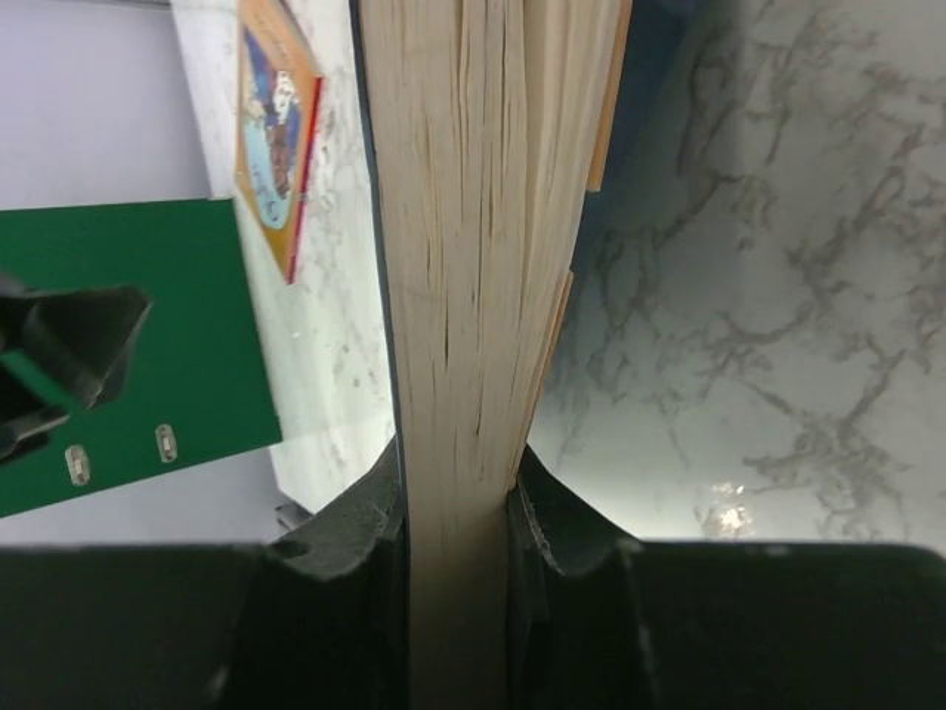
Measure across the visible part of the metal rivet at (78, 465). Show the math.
Real size: about 4.0 cm
Opposite edges: (73, 445), (83, 484)
Apparent size = sqrt((83 - 73)^2 + (484 - 445)^2) = 40 px
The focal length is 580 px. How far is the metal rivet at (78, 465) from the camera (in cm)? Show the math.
Distance = focal length * real size / apparent size = 580 * 4.0 / 40 = 58.0 cm
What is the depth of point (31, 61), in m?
0.707
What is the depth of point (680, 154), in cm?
14.7
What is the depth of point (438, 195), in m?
0.083
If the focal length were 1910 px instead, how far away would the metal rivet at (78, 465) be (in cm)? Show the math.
Distance = focal length * real size / apparent size = 1910 * 4.0 / 40 = 191.0 cm
